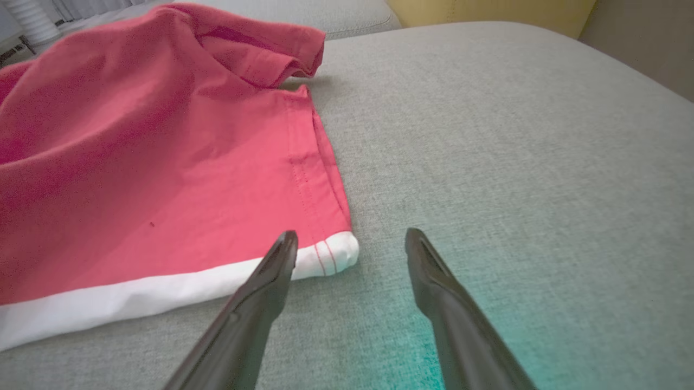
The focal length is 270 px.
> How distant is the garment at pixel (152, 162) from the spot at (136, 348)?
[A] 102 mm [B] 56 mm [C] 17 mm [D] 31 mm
[A]
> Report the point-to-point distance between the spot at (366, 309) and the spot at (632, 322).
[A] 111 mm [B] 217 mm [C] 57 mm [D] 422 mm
[A]
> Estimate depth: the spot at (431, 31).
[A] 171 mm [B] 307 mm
[B]
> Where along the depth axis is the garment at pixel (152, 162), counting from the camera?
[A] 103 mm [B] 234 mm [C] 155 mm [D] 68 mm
[C]
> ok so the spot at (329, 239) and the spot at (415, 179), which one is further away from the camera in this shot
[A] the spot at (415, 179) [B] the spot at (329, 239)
[A]
